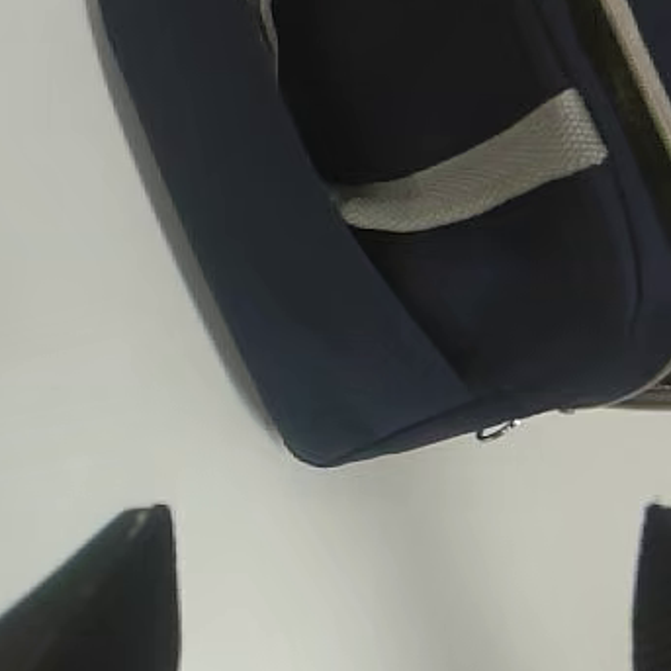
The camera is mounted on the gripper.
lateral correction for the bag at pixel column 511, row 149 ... right: 3.4 cm
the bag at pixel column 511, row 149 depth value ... 26.1 cm
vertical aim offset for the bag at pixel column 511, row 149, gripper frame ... up: 2.3 cm
